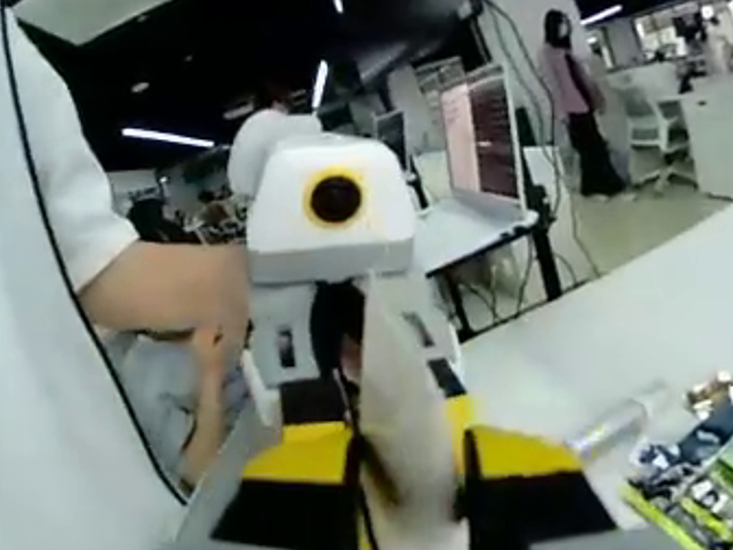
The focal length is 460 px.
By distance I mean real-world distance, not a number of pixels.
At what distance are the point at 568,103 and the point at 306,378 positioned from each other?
11.562 ft

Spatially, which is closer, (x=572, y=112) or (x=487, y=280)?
(x=487, y=280)

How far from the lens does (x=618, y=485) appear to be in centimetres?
31.3

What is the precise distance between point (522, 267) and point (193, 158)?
12.179 ft

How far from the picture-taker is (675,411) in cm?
35.1

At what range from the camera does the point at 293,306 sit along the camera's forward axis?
199 millimetres

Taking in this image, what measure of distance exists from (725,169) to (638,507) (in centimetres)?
287.0

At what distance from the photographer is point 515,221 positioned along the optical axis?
664 millimetres

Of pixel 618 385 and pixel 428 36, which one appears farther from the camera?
pixel 428 36

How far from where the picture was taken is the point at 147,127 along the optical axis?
14.629ft

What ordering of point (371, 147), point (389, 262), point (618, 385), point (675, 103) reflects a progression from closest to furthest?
point (371, 147), point (389, 262), point (618, 385), point (675, 103)

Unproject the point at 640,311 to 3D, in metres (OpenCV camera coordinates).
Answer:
(0.365, 0.057, 0.538)

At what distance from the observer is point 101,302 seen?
0.32 m

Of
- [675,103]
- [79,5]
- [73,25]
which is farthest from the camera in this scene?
[675,103]

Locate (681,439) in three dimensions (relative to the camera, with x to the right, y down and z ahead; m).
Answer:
(0.267, 0.153, 0.311)

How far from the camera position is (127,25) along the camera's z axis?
277.9 cm

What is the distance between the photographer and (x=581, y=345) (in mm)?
530

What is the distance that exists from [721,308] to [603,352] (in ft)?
0.55

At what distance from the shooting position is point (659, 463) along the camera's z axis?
30.4cm

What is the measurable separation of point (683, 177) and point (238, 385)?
11.129 ft

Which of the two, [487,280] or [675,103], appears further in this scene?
[675,103]

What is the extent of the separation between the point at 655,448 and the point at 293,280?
339mm

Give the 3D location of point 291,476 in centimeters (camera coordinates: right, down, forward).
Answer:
(-1.7, 4.4, 9.3)
